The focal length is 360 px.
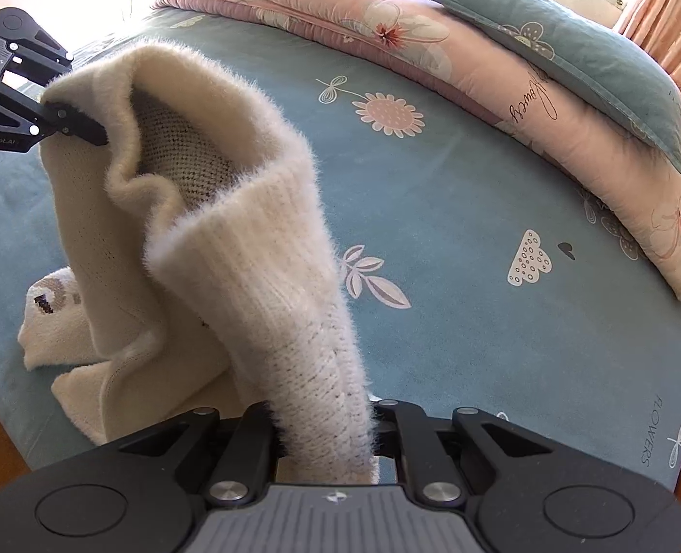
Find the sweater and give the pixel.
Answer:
(233, 232)

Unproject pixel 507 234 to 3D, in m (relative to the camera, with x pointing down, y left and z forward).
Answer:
(-0.073, -0.276, 0.551)

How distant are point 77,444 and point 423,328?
466 millimetres

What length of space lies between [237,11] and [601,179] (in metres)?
1.08

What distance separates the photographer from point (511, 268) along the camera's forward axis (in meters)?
0.52

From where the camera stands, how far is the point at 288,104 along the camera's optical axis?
649 millimetres

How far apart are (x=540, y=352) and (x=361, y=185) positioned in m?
0.37

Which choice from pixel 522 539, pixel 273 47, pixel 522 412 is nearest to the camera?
pixel 522 539

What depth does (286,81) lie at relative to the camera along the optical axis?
69.5 cm

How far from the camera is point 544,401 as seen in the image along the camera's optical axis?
414 mm

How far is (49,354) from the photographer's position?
0.33 metres

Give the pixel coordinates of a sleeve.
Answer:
(54, 310)

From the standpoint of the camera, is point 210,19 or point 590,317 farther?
point 210,19

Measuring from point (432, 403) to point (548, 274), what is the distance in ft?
1.00

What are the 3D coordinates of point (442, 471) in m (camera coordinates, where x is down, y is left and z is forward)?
(0.037, -0.020, 0.060)

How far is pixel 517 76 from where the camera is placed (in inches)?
23.44

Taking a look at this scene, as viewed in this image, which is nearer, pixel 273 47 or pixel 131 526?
pixel 131 526

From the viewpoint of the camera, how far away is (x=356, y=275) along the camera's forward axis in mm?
475

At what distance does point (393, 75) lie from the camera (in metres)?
0.77
